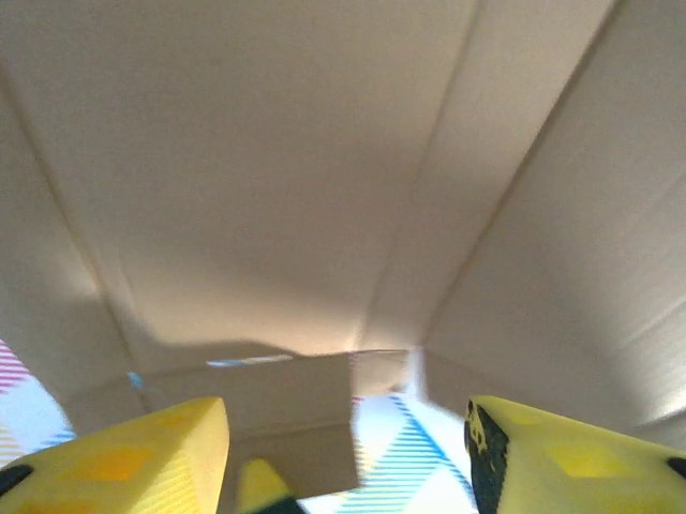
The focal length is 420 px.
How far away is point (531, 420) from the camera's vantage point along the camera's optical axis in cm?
7.7

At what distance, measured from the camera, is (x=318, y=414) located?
1.063ft

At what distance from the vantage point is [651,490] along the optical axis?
57mm

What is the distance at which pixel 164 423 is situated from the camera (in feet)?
0.25

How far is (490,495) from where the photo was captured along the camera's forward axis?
7.9cm

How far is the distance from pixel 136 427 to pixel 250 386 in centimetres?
24.9

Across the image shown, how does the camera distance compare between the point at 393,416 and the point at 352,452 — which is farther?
the point at 393,416

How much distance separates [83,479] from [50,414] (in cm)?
64.2

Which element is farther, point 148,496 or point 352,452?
point 352,452

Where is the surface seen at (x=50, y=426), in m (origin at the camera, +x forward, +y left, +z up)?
(0.564, 0.388, -0.228)

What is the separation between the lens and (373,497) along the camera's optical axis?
26.08 inches

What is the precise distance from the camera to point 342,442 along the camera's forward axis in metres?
0.32

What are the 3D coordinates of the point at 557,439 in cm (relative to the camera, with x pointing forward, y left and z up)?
(7.0, -3.7, -3.1)

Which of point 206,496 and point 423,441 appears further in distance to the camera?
point 423,441

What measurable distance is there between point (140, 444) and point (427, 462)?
736 mm

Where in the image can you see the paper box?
[279, 171]

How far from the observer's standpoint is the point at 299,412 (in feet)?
1.05

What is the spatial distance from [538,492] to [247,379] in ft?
0.91
